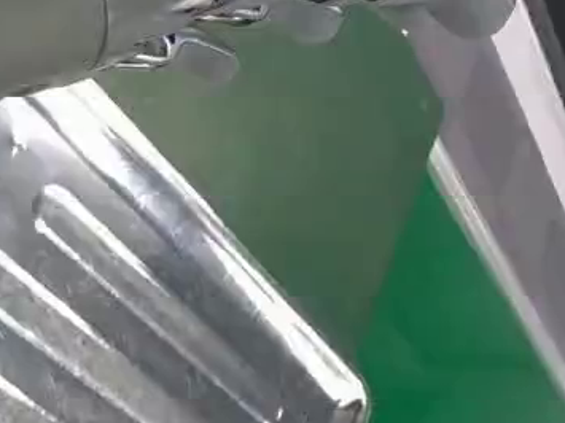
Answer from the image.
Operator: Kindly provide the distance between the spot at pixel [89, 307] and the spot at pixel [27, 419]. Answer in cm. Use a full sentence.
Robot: In the real scene, the spot at pixel [89, 307] and the spot at pixel [27, 419] are separated by 5.6 centimeters, point to point.
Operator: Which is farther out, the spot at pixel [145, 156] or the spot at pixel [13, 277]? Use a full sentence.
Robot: Seen from the camera, of the spot at pixel [145, 156] and the spot at pixel [13, 277] the further one is the spot at pixel [145, 156].
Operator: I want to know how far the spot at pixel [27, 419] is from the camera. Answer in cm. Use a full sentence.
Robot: Looking through the camera, the spot at pixel [27, 419] is about 26.9 centimeters away.
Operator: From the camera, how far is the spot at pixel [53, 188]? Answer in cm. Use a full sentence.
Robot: The distance between the lens and the spot at pixel [53, 188] is 29.7 centimeters.
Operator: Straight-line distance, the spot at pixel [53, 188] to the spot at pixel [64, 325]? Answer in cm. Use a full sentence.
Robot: The distance from the spot at pixel [53, 188] to the spot at pixel [64, 325] is 6.1 centimeters.
